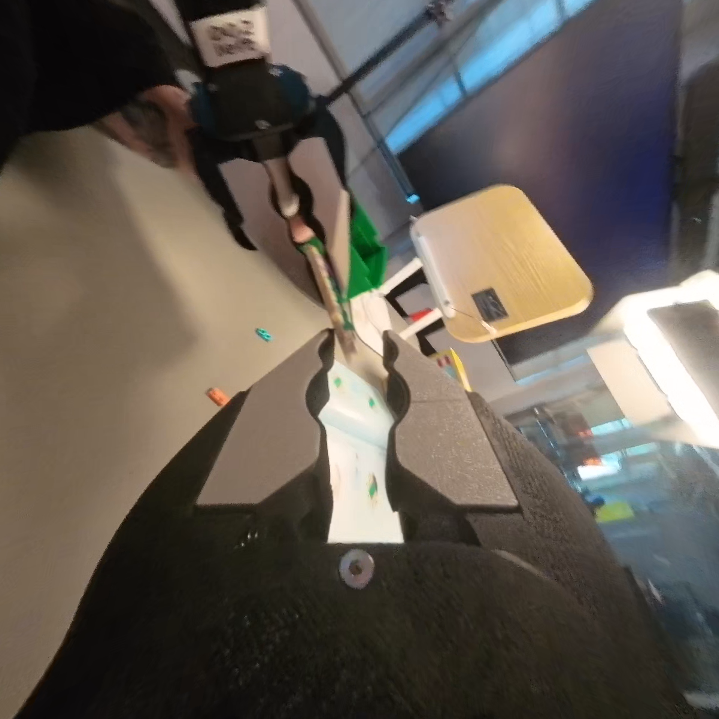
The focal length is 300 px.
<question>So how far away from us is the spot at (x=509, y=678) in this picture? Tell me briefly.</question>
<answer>Roughly 0.04m from the viewpoint.</answer>
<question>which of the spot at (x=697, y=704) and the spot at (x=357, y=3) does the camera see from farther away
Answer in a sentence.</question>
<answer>The spot at (x=697, y=704) is the more distant one.</answer>
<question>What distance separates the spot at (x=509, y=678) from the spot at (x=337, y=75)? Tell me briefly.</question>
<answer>~2.96m</answer>
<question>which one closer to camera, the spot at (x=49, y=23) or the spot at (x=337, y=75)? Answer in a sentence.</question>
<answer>Pretty sure it's the spot at (x=49, y=23).</answer>
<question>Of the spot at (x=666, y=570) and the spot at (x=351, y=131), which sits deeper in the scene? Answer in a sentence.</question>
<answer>The spot at (x=666, y=570) is deeper.</answer>
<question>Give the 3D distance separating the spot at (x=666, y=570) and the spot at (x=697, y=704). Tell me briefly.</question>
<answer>Best guess: 1.30m.</answer>
